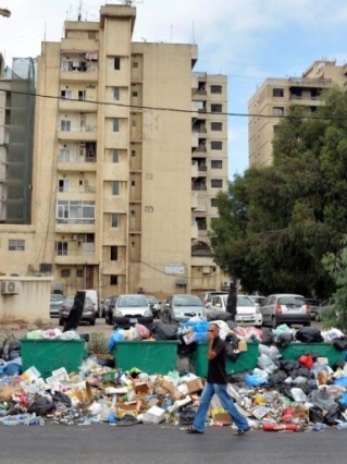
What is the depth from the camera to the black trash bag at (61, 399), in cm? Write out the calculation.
Edge pixels: (51, 395), (71, 403)
Physical size parallel to the image plane ≈ 36.6 cm
Apparent size = √((71 - 51)² + (403 - 395)²) = 22 px
Focal length ≈ 730 px
Distance from the camera = focal length · physical size / apparent size = 730 · 36.6 / 22 = 1214.5 cm
